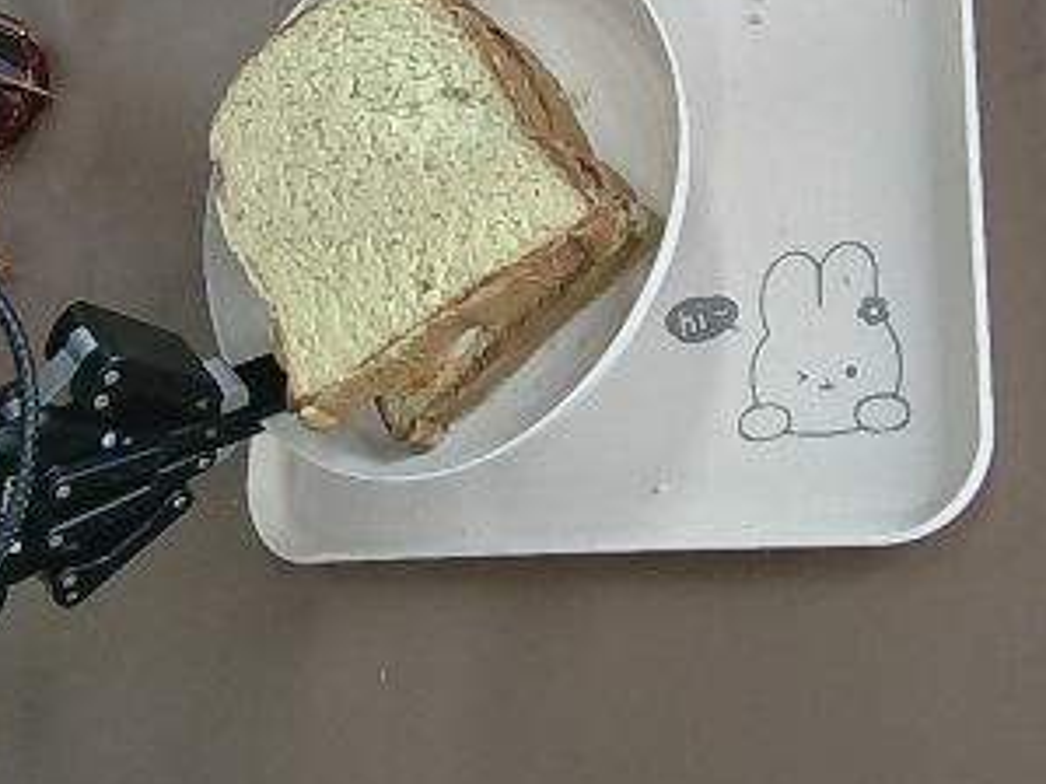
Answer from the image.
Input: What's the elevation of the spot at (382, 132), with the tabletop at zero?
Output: 0.087 m.
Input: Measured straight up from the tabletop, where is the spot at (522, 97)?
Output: 0.068 m.
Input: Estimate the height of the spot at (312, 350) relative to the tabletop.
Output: 0.085 m.
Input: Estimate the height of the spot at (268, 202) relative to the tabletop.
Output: 0.091 m.
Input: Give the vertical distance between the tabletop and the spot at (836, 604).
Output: 0.000 m.
